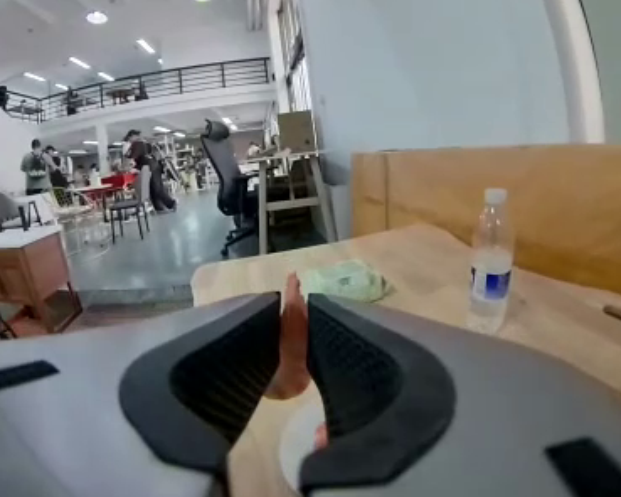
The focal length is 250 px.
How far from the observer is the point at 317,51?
1.923 metres

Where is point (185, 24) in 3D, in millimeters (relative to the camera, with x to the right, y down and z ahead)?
(-2960, -4990, 3989)

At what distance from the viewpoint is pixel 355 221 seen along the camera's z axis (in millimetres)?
1619

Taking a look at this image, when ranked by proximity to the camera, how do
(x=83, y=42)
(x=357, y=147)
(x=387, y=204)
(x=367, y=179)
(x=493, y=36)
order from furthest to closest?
(x=83, y=42) → (x=357, y=147) → (x=367, y=179) → (x=387, y=204) → (x=493, y=36)

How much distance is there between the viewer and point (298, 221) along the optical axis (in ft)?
9.702

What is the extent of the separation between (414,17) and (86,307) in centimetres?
267.3

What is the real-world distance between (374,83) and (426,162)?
0.619 meters

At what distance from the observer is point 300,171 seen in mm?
2646

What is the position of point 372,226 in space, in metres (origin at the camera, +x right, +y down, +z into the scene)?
(0.345, -0.113, 1.402)

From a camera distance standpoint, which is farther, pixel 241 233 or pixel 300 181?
pixel 300 181

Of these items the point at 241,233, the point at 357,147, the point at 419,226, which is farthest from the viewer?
the point at 241,233

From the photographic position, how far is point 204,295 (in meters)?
0.621

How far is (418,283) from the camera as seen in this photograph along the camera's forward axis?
0.564 meters

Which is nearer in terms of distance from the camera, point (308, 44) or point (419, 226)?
point (419, 226)

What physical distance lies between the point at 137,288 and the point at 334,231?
5.140 ft

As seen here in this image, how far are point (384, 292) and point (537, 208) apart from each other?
1.314 ft

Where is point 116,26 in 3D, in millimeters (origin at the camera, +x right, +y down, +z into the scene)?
(-4790, -4986, 3606)

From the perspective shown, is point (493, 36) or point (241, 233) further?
point (241, 233)

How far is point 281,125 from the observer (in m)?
2.365

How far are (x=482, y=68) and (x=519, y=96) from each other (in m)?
0.150

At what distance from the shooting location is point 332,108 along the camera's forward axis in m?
1.914

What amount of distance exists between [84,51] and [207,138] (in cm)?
647.7

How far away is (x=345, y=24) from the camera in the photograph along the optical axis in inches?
47.61
